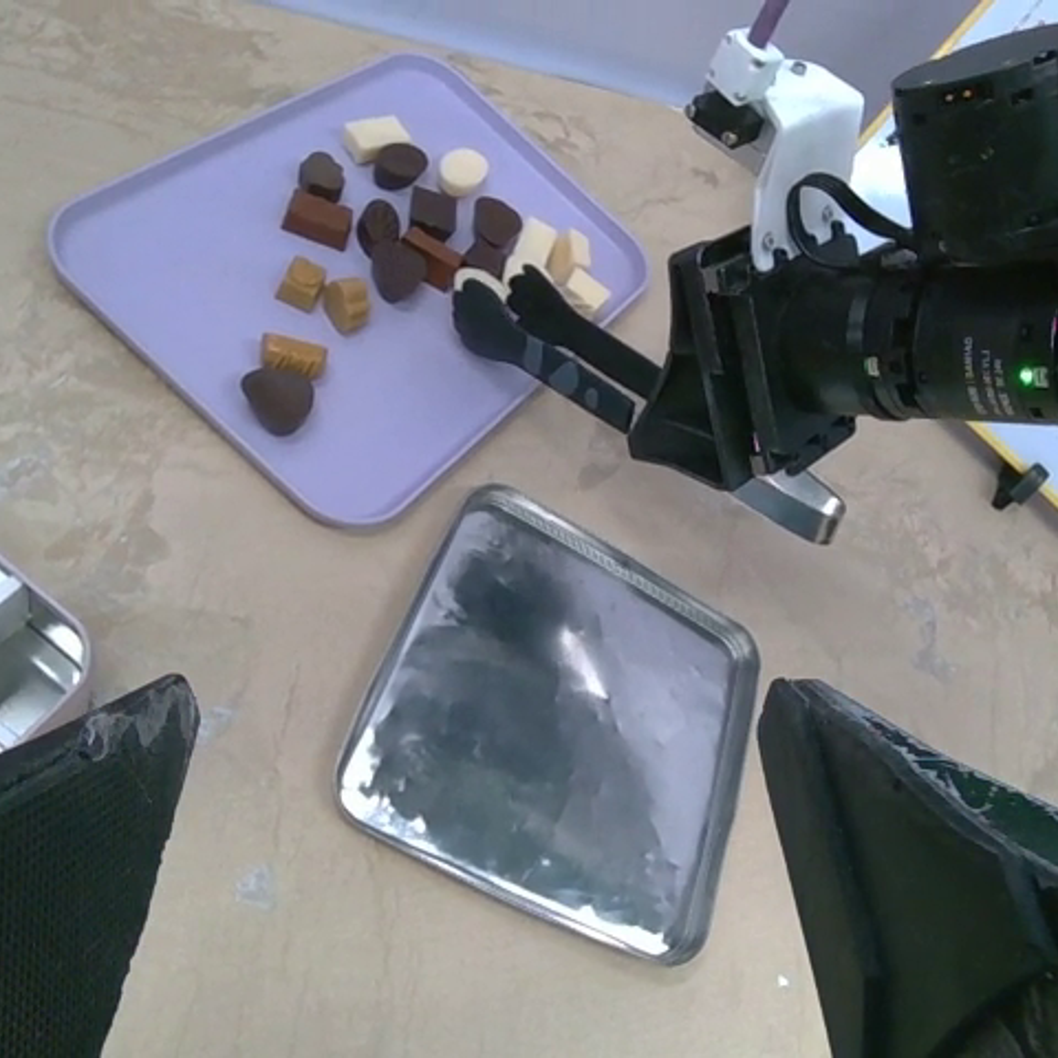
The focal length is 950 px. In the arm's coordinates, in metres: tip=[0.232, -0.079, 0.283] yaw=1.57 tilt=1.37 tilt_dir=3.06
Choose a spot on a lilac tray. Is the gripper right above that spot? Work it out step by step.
Lilac tray: at (173, 247)
Going straight down, the gripper lands at: (243, 923)
Gap right in the image ~ -0.088 m
Gap up in the image ~ 0.315 m
Image right, in the arm's axes = (cos(yaw), sin(yaw)) = (cos(1.57), sin(1.57)) = (0.001, 1.000)
Image up, in the arm's axes = (-sin(yaw), cos(yaw)) = (-1.000, 0.001)
Move = gap right * image right + gap up * image up = -0.088 * (0.001, 1.000) + 0.315 * (-1.000, 0.001) = (-0.315, -0.088) m
Target = tip + move = (0.232, -0.079) + (-0.315, -0.088) = (-0.083, -0.167) m
Length of the move = sqrt((-0.315)**2 + (-0.088)**2) = 0.327 m
Lined up (within 0.02 m)? 0.327 >= 0.02, so no
